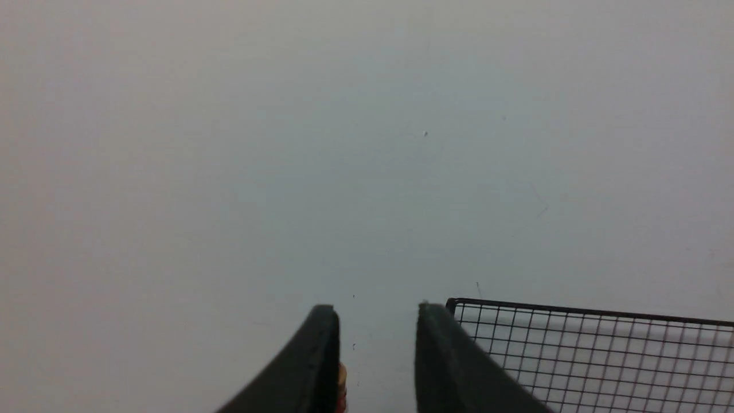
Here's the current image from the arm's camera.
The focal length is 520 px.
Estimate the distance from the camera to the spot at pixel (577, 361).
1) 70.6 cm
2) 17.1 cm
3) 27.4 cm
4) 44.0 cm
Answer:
4) 44.0 cm
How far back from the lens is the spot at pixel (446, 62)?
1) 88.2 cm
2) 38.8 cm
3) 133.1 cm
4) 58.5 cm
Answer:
2) 38.8 cm
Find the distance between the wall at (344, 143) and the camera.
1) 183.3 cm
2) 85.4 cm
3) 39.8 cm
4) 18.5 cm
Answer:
3) 39.8 cm
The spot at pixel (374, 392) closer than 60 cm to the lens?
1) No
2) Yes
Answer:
2) Yes
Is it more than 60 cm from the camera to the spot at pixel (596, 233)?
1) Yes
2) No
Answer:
2) No
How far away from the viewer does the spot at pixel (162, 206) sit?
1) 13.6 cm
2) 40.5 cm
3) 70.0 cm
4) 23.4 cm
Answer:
2) 40.5 cm
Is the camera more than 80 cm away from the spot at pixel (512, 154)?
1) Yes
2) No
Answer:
2) No
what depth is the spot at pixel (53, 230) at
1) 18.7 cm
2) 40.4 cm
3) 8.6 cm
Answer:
2) 40.4 cm
